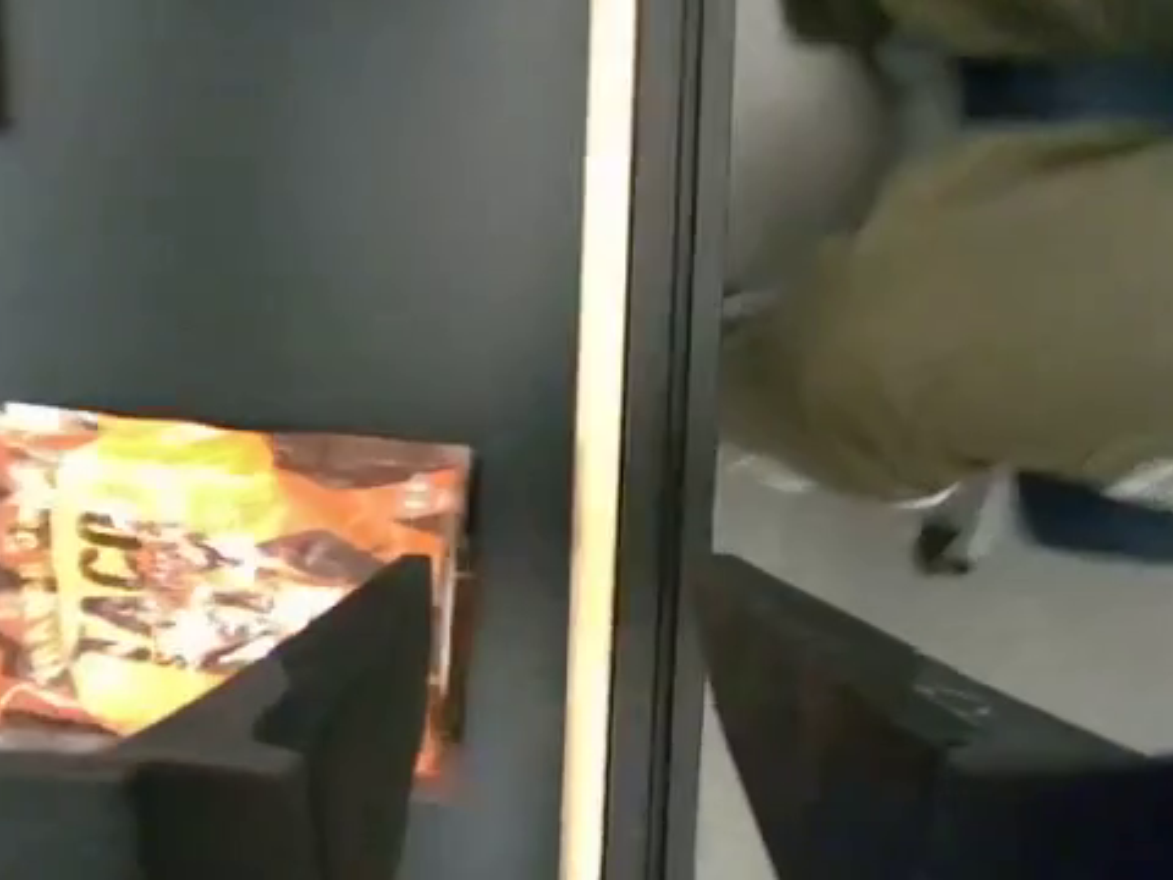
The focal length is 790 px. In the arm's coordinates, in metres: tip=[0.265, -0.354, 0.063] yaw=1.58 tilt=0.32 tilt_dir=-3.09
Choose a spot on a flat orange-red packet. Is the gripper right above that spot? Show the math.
Flat orange-red packet: at (199, 587)
Where the gripper would land: (548, 528)
Gap right in the image ≈ -0.072 m
Gap up in the image ≈ -0.010 m
Image right, in the arm's axes = (cos(yaw), sin(yaw)) = (cos(1.58), sin(1.58)) = (-0.009, 1.000)
Image up, in the arm's axes = (-sin(yaw), cos(yaw)) = (-1.000, -0.009)
Move = gap right × image right + gap up × image up = -0.072 × (-0.009, 1.000) + (-0.010) × (-1.000, -0.009) = (0.011, -0.072) m
Goal = tip + move = (0.265, -0.354) + (0.011, -0.072) = (0.276, -0.426) m
Length of the move = √(0.011² + (-0.072)²) = 0.073 m
Lined up (within 0.02 m)? 0.073 ≥ 0.02, so no
